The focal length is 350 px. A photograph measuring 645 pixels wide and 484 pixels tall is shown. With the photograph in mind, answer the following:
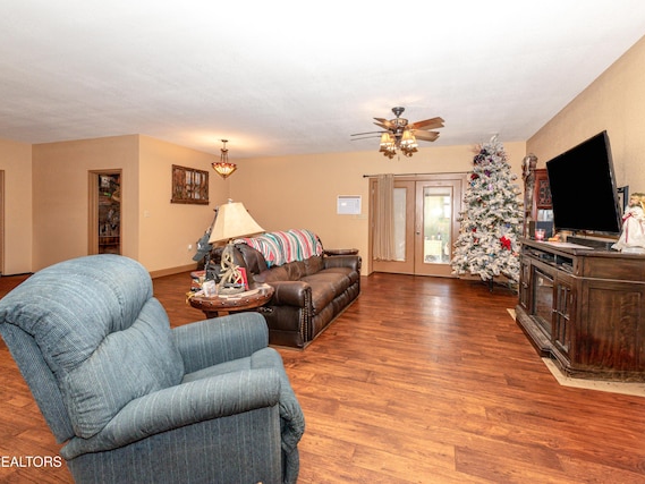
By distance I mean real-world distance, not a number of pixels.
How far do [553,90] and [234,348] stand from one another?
4.24 meters

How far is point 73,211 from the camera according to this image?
6706mm

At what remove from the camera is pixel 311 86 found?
3.76 m

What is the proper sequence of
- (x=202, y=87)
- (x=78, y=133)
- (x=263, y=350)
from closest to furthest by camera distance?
(x=263, y=350) < (x=202, y=87) < (x=78, y=133)

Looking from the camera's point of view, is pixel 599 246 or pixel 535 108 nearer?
pixel 599 246

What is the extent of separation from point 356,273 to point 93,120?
4.55 metres

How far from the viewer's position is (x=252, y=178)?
823cm

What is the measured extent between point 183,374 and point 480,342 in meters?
2.82

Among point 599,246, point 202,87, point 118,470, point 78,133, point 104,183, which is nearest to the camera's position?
point 118,470

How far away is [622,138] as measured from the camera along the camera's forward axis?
3.03 metres

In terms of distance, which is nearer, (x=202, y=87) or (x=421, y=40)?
(x=421, y=40)

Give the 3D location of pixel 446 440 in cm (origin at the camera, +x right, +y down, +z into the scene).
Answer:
(68, 109, 191)

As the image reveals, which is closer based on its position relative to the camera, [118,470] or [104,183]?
[118,470]

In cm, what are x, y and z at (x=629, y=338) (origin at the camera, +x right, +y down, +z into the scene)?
(224, 70, 253)

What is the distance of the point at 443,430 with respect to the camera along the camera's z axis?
78.7 inches

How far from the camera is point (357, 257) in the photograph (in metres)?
5.06

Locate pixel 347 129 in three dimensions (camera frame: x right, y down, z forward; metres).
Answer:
(0.40, -1.80, 5.56)

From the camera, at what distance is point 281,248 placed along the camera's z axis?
13.3 ft

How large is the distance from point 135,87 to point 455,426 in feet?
14.3

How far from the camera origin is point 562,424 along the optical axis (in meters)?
2.05

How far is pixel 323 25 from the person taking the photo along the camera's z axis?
8.52 ft

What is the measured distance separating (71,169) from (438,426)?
7.59 m

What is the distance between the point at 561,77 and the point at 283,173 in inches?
218
